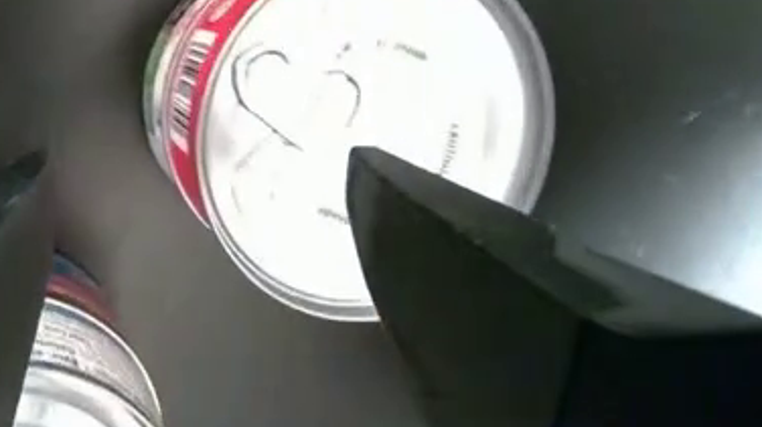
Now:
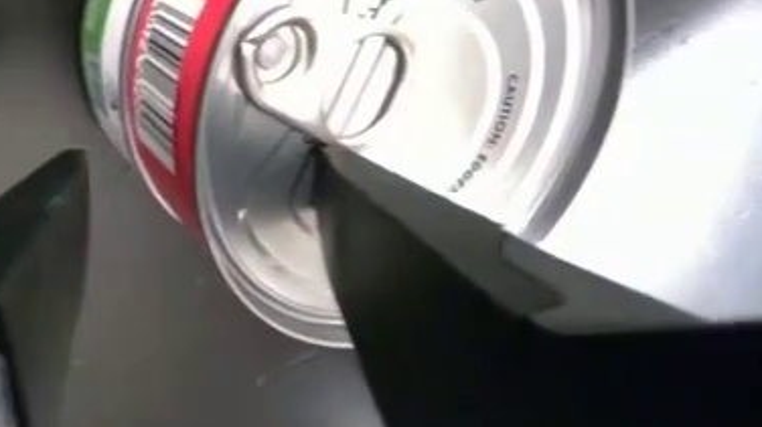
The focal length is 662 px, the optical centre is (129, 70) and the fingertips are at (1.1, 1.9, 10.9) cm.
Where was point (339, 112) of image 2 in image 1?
[314, 121]
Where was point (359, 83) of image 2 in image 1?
[327, 103]
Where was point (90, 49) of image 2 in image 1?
[148, 85]
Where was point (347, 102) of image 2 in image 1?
[319, 115]
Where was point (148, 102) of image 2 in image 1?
[177, 107]
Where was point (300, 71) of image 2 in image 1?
[284, 91]
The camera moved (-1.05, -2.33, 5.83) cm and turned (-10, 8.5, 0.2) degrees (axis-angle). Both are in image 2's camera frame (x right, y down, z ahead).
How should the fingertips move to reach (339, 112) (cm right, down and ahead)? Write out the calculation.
In image 1: (314, 121)
Lens distortion: small
Corrected for the turn = (314, 121) rotated by (10, -8.5, -0.2) degrees = (212, 5)
Shift in x = 212 - 339 = -127 px
Pixels from centre = 212 - 129 = 83 px
Depth = (focal length · move right - pixels from centre · move ahead) / shift = (662 · (-1.05) - 83 · 5.83) / (-127) = (-695.1 - 483.89) / (-127) = -1178.99 / (-127) = 9.3 cm
Right of the camera = (x - centre x) · depth / focal length = (339 - 129) · 9.3 / 662 = 3.0 cm
Down from the camera = (y - centre y) · depth / focal length = (112 - 70) · 9.3 / 662 = 0.6 cm
Offset = (right, down, depth) - fingertips = (3.0, 0.6, 9.3) - (1.1, 1.9, 10.9) = (1.9, -1.3, -1.6) cm
Between the fingers? maybe
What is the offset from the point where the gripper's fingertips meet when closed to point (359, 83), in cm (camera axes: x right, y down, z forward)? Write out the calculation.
In image 1: (327, 103)
Lens distortion: small
Corrected for the turn = (327, 103) rotated by (10, -8.5, -0.2) degrees = (224, -13)
Shift in x = 224 - 359 = -135 px
Pixels from centre = 224 - 129 = 95 px
Depth = (focal length · move right - pixels from centre · move ahead) / shift = (662 · (-1.05) - 95 · 5.83) / (-135) = (-695.1 - 553.85) / (-135) = -1248.95 / (-135) = 9.3 cm
Right of the camera = (x - centre x) · depth / focal length = (359 - 129) · 9.3 / 662 = 3.2 cm
Down from the camera = (y - centre y) · depth / focal length = (83 - 70) · 9.3 / 662 = 0.2 cm
Offset = (right, down, depth) - fingertips = (3.2, 0.2, 9.3) - (1.1, 1.9, 10.9) = (2.1, -1.7, -1.6) cm
Between the fingers? no
